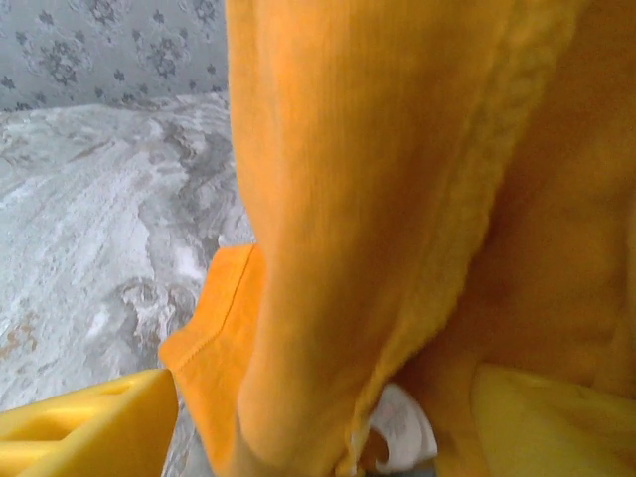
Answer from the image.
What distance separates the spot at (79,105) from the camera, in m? 0.430m
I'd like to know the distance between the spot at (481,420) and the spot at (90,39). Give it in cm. 53.7cm
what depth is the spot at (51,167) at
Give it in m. 0.335m
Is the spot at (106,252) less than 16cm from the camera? no
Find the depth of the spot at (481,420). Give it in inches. 3.5in
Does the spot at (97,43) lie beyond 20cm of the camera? yes
